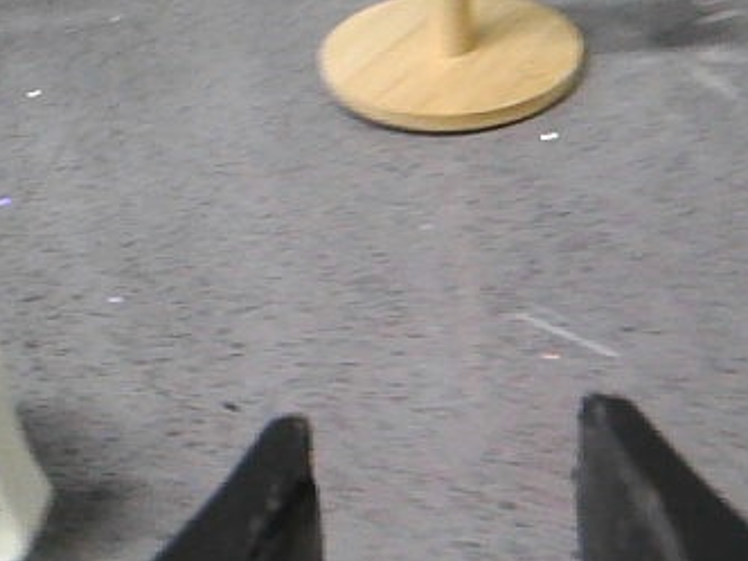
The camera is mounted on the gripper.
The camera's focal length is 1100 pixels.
(1) Report the depth value at the wooden mug tree. Tell me briefly.
Solution: Approximately 52.0cm.
